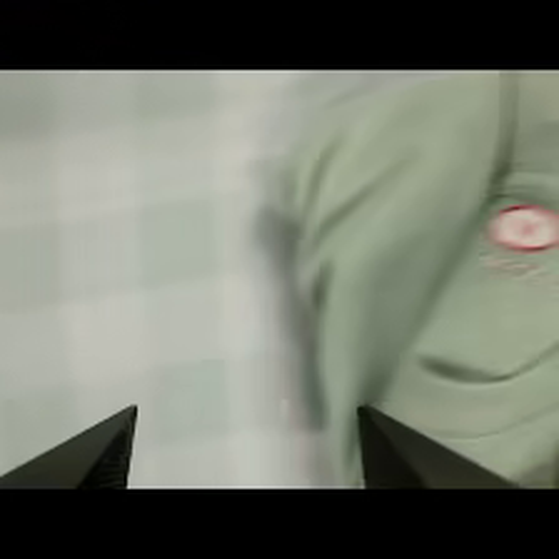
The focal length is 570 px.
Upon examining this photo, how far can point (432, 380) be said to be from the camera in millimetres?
301

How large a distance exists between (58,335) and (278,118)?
0.16m

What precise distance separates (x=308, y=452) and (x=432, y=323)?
9.6 cm

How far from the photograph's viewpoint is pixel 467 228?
11.55 inches

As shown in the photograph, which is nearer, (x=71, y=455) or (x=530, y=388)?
(x=71, y=455)

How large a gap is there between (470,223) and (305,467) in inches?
6.08

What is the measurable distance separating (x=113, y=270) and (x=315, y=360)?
0.12 m

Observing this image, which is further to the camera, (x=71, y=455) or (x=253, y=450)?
(x=253, y=450)

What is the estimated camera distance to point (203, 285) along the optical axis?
0.30m

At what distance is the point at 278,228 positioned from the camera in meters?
0.29

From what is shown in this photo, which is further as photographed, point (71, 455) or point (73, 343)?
point (73, 343)

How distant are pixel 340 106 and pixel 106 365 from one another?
7.11 inches

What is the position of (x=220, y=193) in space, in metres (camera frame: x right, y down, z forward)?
(-0.011, -0.059, 0.290)

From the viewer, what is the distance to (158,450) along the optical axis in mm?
309

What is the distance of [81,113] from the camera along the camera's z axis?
0.935 feet

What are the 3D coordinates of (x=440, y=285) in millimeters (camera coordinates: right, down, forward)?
(103, -13, 297)

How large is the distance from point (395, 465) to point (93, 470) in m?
0.08

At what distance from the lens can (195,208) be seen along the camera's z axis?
0.955 feet

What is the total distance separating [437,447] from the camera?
6.19 inches

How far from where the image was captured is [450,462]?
0.15 m

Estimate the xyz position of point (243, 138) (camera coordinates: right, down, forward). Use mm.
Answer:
(0, -86, 286)
